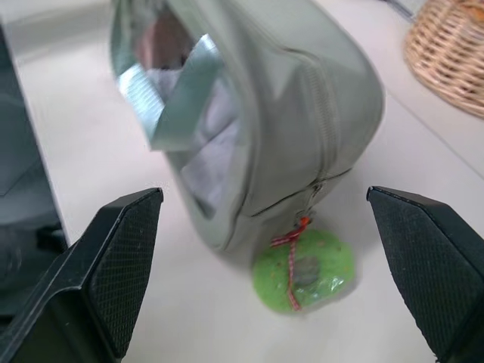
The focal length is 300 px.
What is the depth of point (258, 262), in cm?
23.3
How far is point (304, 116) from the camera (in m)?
0.141
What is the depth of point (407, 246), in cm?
8.0
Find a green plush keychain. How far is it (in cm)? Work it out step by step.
Location: (306, 266)
Endpoints: (261, 299), (339, 241)
Size in pixels = sqrt((339 - 261)^2 + (299 - 241)^2) = 97 px
Actual size ≈ 7.8 cm
Distance = focal length * actual size / size in pixels = 300 * 7.8 / 97 = 24.1 cm
